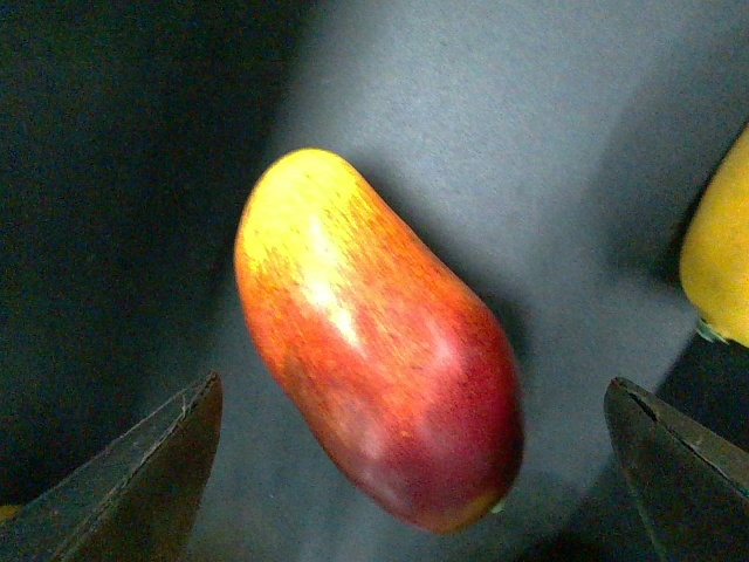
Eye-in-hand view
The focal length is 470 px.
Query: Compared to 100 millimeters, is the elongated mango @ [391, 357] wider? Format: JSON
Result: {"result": false}
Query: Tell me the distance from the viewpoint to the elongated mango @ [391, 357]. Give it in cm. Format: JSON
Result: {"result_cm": 11.3}
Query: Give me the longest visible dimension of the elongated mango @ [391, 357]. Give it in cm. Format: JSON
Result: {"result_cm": 10.4}
